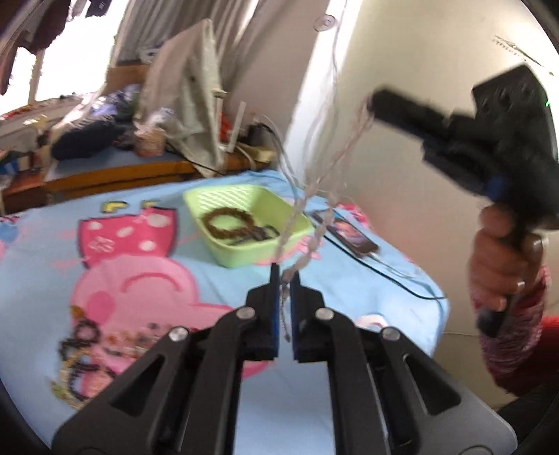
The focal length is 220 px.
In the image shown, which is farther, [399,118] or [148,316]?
[148,316]

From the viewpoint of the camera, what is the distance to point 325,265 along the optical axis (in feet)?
1.141

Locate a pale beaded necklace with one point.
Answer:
[319, 232]

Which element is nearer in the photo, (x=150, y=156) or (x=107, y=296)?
(x=107, y=296)

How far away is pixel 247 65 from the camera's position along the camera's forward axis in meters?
0.692

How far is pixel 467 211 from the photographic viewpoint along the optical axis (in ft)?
1.363

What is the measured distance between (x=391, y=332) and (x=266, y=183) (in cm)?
56.7

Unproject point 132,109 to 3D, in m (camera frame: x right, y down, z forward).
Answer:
(-0.720, -0.534, 0.737)

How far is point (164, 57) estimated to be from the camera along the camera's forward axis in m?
0.516

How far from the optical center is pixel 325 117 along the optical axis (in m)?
0.670

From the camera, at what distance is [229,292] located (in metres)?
0.250

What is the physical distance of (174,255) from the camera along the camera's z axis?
0.273 metres

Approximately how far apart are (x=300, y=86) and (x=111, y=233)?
0.603 metres

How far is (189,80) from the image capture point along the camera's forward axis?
16.47 inches

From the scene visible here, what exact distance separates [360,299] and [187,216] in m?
0.324

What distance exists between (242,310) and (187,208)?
357 mm

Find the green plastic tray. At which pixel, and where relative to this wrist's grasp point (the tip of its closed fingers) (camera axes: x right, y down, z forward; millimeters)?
(244, 257), offset (-50, 12, 146)

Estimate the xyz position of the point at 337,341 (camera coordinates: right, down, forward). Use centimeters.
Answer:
(1.8, 3.9, 6.2)

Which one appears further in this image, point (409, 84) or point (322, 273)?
point (409, 84)
